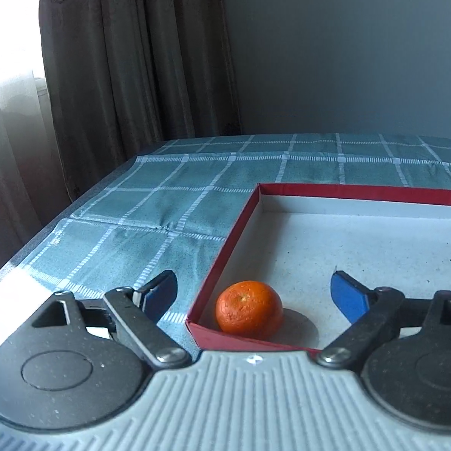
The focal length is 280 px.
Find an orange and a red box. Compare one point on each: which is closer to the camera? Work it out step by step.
Orange: pixel (249, 312), depth ≈ 16.5 cm
Red box: pixel (382, 190), depth ≈ 27.8 cm
Compare the depths: 16.5 < 27.8
Closer: orange
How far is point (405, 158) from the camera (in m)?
0.424
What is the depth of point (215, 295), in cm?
19.9
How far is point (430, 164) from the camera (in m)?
0.387
